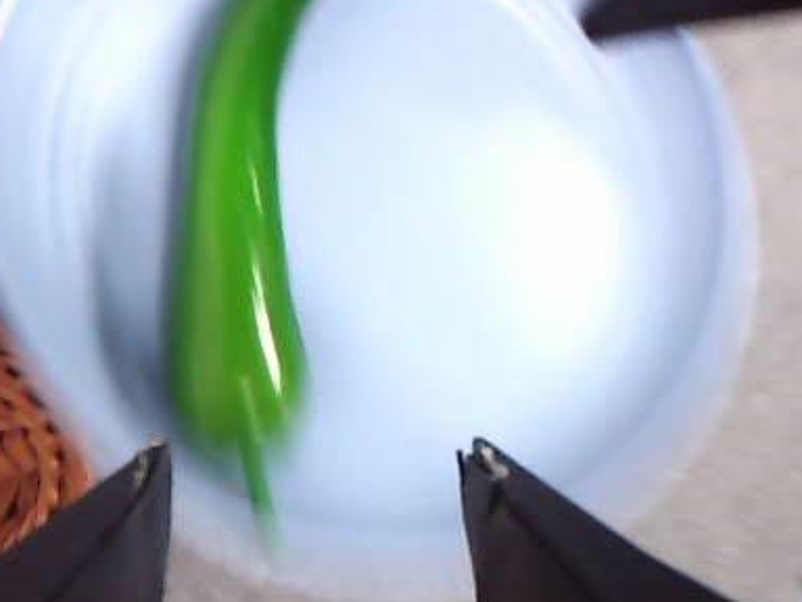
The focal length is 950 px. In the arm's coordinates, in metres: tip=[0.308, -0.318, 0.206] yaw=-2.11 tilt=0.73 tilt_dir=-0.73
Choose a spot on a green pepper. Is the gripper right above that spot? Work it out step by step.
Green pepper: at (237, 113)
Going straight down, the gripper lands at: (225, 568)
Error right in the image ≈ -0.007 m
Error up in the image ≈ 0.108 m
Image right, in the arm's axes = (cos(yaw), sin(yaw)) = (cos(-2.11), sin(-2.11)) = (-0.513, -0.858)
Image up, in the arm's axes = (-sin(yaw), cos(yaw)) = (0.858, -0.513)
Move = error right × image right + error up × image up = -0.007 × (-0.513, -0.858) + 0.108 × (0.858, -0.513) = (0.096, -0.049) m
Goal = tip + move = (0.308, -0.318) + (0.096, -0.049) = (0.404, -0.367) m
Length of the move = √(0.096² + (-0.049)²) = 0.108 m
Lined up (within 0.02 m)? 0.108 ≥ 0.02, so no
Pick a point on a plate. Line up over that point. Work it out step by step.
Plate: at (521, 216)
Going straight down, the gripper lands at: (225, 568)
Error right in the image ≈ 0.098 m
Error up in the image ≈ 0.116 m
Image right, in the arm's axes = (cos(yaw), sin(yaw)) = (cos(-2.11), sin(-2.11)) = (-0.513, -0.858)
Image up, in the arm's axes = (-sin(yaw), cos(yaw)) = (0.858, -0.513)
Move = error right × image right + error up × image up = 0.098 × (-0.513, -0.858) + 0.116 × (0.858, -0.513) = (0.049, -0.144) m
Goal = tip + move = (0.308, -0.318) + (0.049, -0.144) = (0.357, -0.462) m
Length of the move = √(0.049² + (-0.144)²) = 0.152 m
Lined up to begin with (within 0.02 m)? 0.152 ≥ 0.02, so no
